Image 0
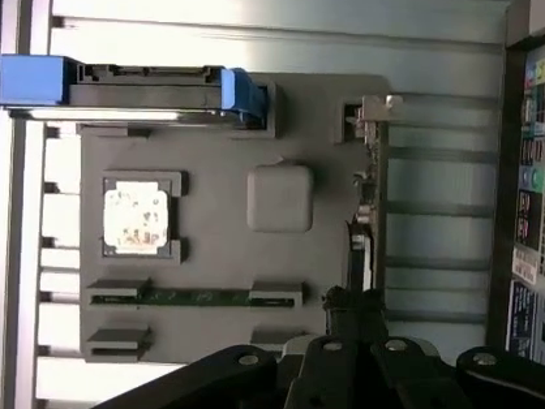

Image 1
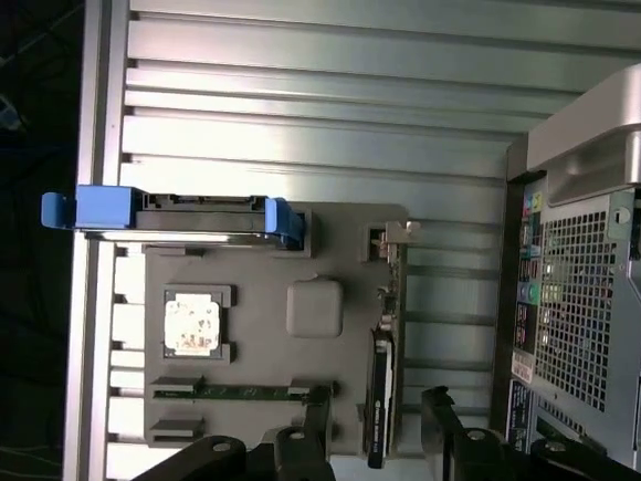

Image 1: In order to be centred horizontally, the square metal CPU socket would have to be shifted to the right.
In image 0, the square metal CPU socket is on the left.
